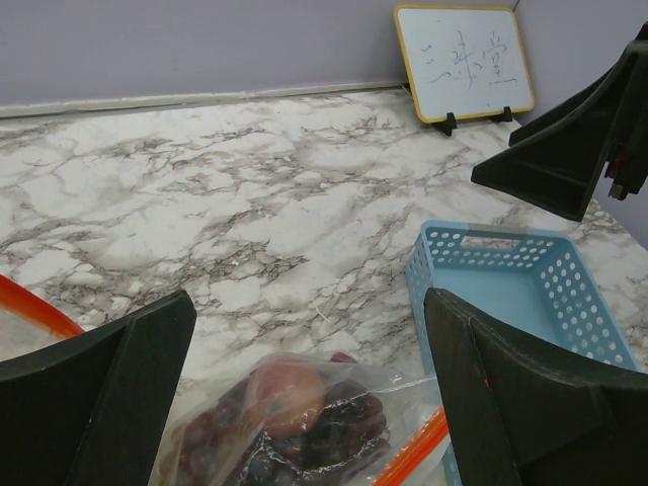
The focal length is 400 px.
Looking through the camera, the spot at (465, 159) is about 69.5 centimetres away.
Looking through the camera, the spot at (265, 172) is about 57.6 centimetres away.
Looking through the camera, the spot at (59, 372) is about 7.5 centimetres away.
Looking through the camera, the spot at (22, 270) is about 41.8 centimetres away.
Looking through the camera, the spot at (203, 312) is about 43.2 centimetres away.
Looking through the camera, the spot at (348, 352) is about 43.9 centimetres away.
